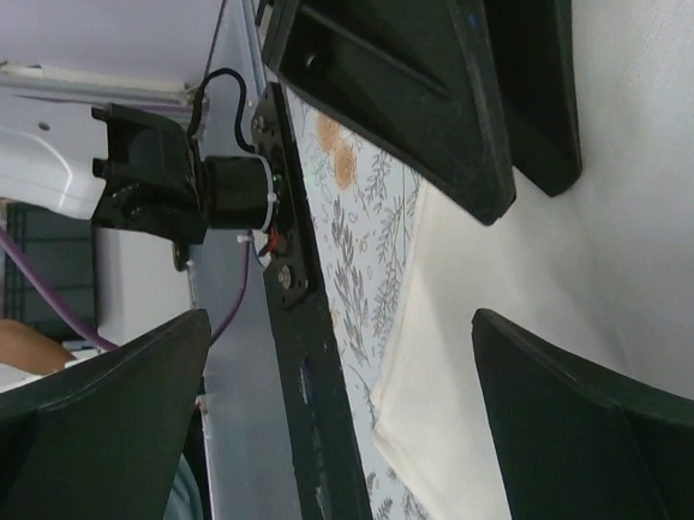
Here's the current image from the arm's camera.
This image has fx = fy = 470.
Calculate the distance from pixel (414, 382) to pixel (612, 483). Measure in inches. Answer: 6.6in
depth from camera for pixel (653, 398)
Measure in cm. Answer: 7.9cm
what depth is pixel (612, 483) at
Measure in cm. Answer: 7.1cm
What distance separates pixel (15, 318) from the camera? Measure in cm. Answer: 196.7cm
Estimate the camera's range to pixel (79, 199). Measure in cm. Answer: 30.7cm
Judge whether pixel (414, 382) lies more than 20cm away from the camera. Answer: yes
